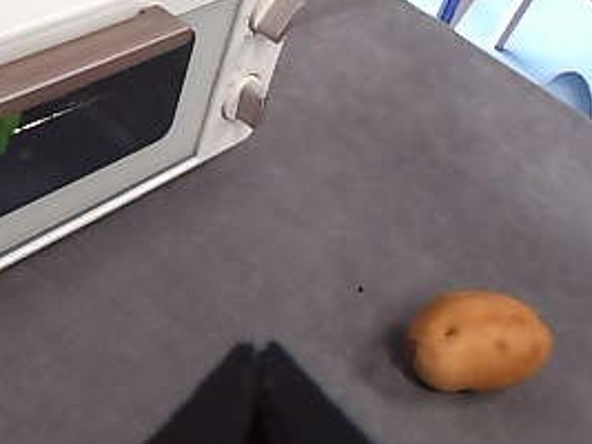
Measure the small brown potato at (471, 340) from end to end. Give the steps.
Actual size ~ 9.0 cm
Edge pixels: (409, 340), (550, 340)
Apparent size = 550 - 409 = 141 px
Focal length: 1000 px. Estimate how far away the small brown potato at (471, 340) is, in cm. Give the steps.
Distance = focal length * actual size / apparent size = 1000 * 9.0 / 141 = 63.8 cm
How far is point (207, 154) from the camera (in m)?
0.712
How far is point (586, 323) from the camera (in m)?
0.730
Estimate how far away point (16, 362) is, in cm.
57.7
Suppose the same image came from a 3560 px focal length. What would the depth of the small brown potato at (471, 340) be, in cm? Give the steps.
Distance = focal length * actual size / apparent size = 3560 * 9.0 / 141 = 227.2 cm
